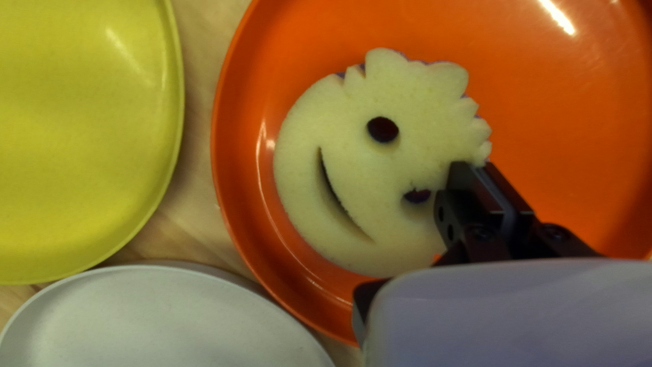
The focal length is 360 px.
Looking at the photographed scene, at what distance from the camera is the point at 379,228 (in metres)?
0.170

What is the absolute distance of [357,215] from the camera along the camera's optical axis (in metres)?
0.170

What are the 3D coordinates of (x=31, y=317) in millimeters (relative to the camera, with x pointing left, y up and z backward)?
(195, -84, -241)

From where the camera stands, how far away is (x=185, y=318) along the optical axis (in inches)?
9.98

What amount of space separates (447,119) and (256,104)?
103 millimetres

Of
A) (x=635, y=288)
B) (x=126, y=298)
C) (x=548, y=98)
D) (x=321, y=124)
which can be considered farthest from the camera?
(x=126, y=298)

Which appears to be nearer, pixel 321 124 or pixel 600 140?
pixel 321 124

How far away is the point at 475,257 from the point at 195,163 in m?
0.169

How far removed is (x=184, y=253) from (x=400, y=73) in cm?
17.7

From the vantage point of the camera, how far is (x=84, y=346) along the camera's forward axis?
0.867 ft

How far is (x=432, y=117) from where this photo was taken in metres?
0.149

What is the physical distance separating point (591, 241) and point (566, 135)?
0.069 metres

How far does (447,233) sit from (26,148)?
0.237 meters

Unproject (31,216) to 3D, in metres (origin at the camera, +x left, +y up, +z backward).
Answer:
(0.184, -0.016, -0.228)

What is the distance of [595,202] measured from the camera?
0.212 metres

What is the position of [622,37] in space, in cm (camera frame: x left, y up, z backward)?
(-14.9, 7.7, -18.1)

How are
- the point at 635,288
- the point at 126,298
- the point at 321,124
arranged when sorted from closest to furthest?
1. the point at 635,288
2. the point at 321,124
3. the point at 126,298

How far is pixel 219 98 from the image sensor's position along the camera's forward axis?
0.178m

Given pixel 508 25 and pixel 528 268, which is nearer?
pixel 528 268

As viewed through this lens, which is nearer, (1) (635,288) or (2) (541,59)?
(1) (635,288)

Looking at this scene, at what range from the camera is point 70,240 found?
231mm

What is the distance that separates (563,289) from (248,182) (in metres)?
0.170

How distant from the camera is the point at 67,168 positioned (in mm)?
216
